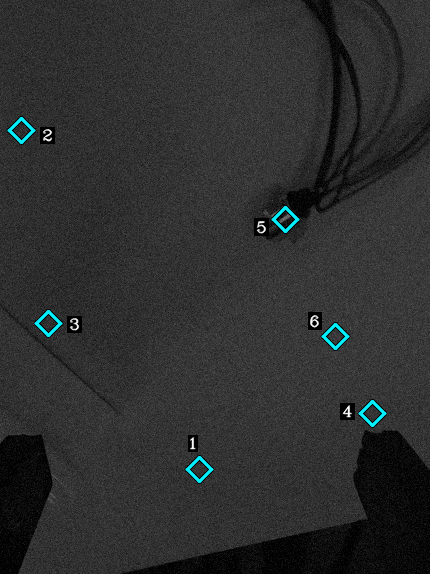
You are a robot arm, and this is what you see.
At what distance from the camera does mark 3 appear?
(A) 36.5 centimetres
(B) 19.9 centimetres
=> A
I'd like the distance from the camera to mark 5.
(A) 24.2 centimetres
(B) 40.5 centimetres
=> A
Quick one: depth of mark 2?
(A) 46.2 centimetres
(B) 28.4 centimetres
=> B
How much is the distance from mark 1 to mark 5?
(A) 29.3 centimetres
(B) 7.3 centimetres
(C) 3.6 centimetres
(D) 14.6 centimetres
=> A
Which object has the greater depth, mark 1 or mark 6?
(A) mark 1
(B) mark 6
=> A
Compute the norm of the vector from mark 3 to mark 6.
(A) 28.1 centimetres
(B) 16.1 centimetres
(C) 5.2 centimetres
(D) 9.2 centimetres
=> A
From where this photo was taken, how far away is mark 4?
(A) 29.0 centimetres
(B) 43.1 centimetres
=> A
